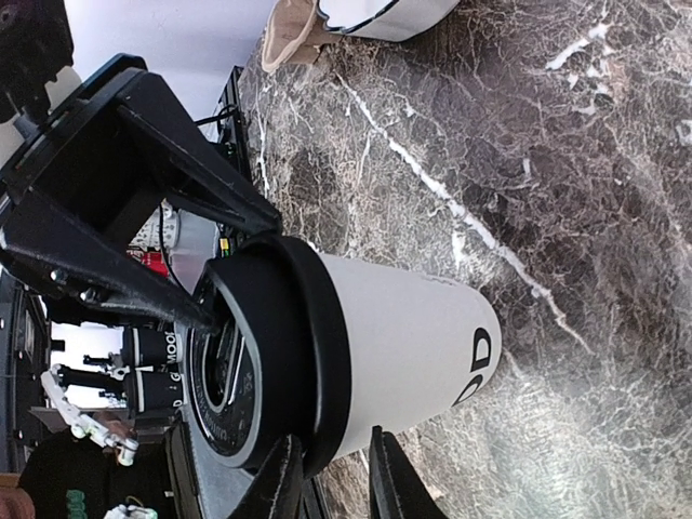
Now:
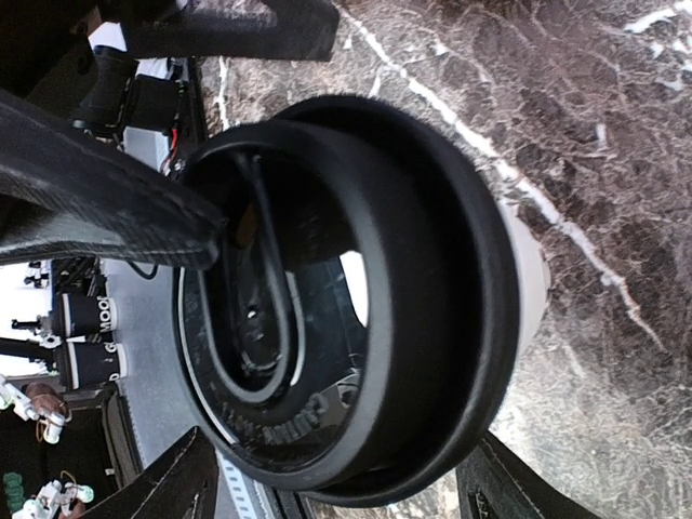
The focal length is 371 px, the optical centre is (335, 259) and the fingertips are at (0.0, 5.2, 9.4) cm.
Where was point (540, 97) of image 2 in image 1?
[479, 143]
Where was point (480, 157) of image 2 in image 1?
[438, 199]
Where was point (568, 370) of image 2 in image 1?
[510, 374]
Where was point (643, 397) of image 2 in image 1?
[577, 397]
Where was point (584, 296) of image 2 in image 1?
[518, 309]
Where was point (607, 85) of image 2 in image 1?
[530, 123]
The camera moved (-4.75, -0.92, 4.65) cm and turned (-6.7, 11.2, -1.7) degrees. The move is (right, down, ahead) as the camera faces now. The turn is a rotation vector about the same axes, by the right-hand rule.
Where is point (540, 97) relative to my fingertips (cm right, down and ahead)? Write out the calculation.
Match in image 1: (479, 143)
Lens distortion: too large to triangulate
Estimated depth: about 13.5 cm
Right of the camera: about 9.0 cm
Down from the camera: about -7.1 cm
Offset = (right, down, depth) - fingertips = (9.0, -7.1, 13.5) - (0.0, 5.2, 9.4) = (9.0, -12.3, 4.1) cm
Between the fingers? no
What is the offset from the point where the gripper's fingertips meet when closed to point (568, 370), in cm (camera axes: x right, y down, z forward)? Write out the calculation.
Match in image 1: (510, 374)
Lens distortion: too large to triangulate
Estimated depth: about 12.8 cm
Right of the camera: about 9.6 cm
Down from the camera: about 4.6 cm
Offset = (right, down, depth) - fingertips = (9.6, 4.6, 12.8) - (0.0, 5.2, 9.4) = (9.6, -0.6, 3.4) cm
Between the fingers? no
